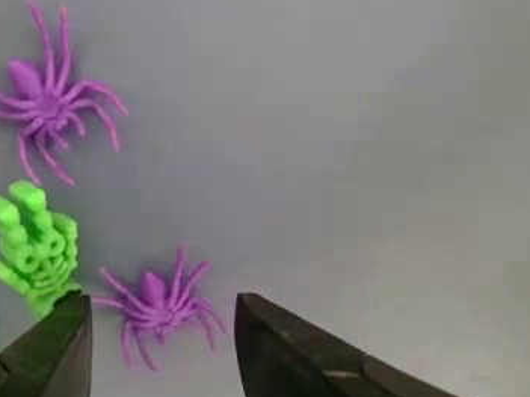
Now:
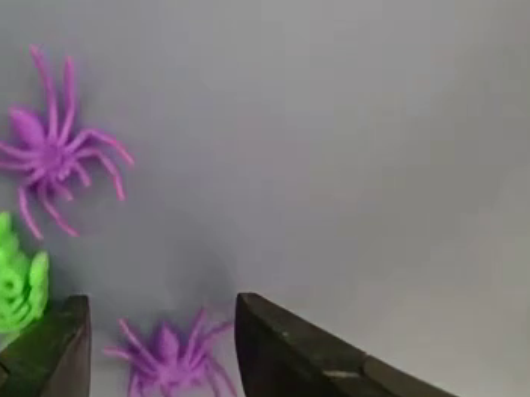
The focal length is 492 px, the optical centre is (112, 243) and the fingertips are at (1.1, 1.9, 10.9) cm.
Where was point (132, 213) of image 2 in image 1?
[124, 164]
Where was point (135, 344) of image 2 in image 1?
[122, 291]
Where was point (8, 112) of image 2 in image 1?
[7, 64]
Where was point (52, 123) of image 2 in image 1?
[49, 74]
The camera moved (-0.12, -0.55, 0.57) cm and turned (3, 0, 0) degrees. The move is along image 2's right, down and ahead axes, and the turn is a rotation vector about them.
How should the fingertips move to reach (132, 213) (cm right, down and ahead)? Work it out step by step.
Same point in image 1: (124, 164)
Lens distortion: small
Corrected for the turn = (124, 164) rotated by (-3, 0, 0) degrees = (124, 190)
Parallax in y = 190 - 213 = -23 px
Pixels from centre = 190 - 243 = -53 px
Depth = (focal length * move down - pixels from centre * move ahead) / parallax = (492 * (-0.55) - (-53) * 0.57) / (-23) = (-270.6 - (-30.21)) / (-23) = -240.39 / (-23) = 10.5 cm
Right of the camera = (x - centre x) * depth / focal length = (132 - 112) * 10.5 / 492 = 0.4 cm
Down from the camera = (y - centre y) * depth / focal length = (213 - 243) * 10.5 / 492 = -0.6 cm
Offset = (right, down, depth) - fingertips = (0.4, -0.6, 10.5) - (1.1, 1.9, 10.9) = (-0.7, -2.5, -0.4) cm
Between the fingers? no
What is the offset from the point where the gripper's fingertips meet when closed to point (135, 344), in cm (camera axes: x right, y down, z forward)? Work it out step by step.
Same point in image 1: (122, 291)
Lens distortion: small
Corrected for the turn = (122, 291) rotated by (-3, 0, 0) degrees = (122, 317)
Parallax in y = 317 - 344 = -27 px
Pixels from centre = 317 - 243 = 74 px
Depth = (focal length * move down - pixels from centre * move ahead) / parallax = (492 * (-0.55) - 74 * 0.57) / (-27) = (-270.6 - 42.18) / (-27) = -312.78 / (-27) = 11.6 cm
Right of the camera = (x - centre x) * depth / focal length = (135 - 112) * 11.6 / 492 = 0.5 cm
Down from the camera = (y - centre y) * depth / focal length = (344 - 243) * 11.6 / 492 = 2.4 cm
Offset = (right, down, depth) - fingertips = (0.5, 2.4, 11.6) - (1.1, 1.9, 10.9) = (-0.6, 0.5, 0.7) cm
Between the fingers? yes
